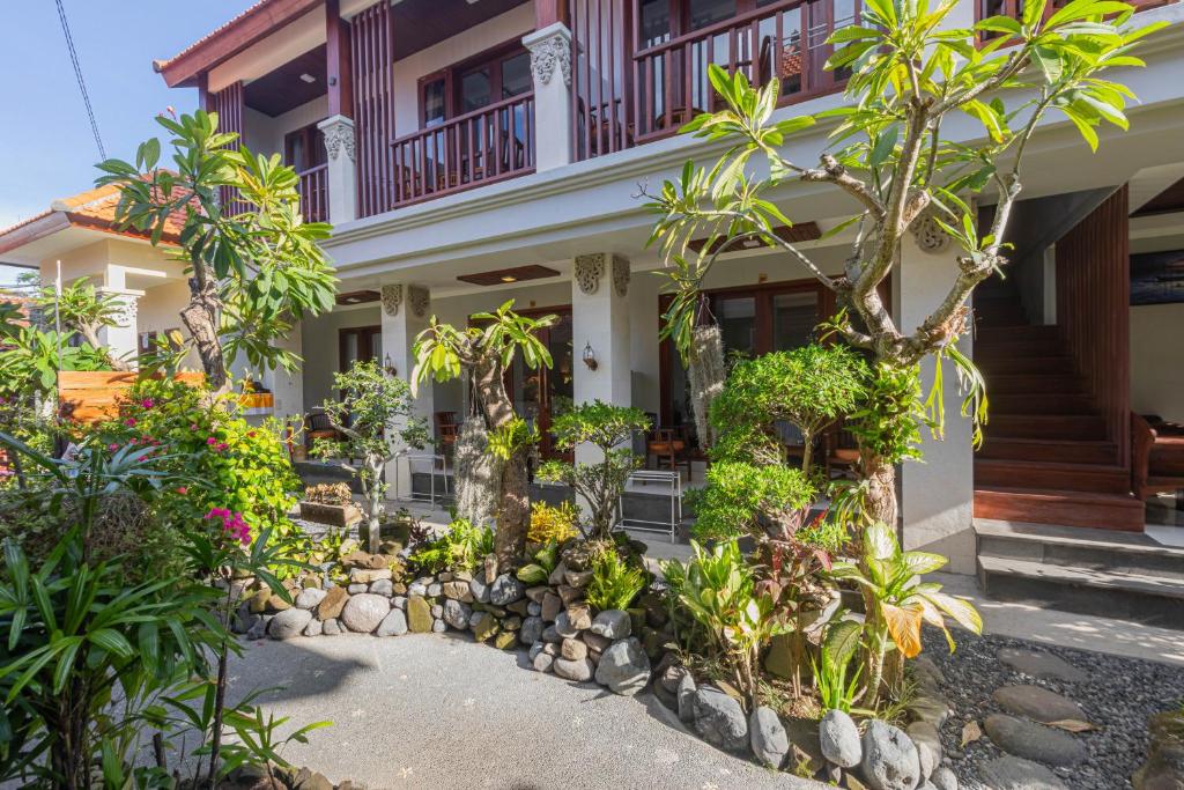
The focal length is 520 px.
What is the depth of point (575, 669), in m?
3.30
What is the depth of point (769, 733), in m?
2.51
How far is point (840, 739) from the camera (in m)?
2.41
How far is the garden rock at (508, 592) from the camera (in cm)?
382.0
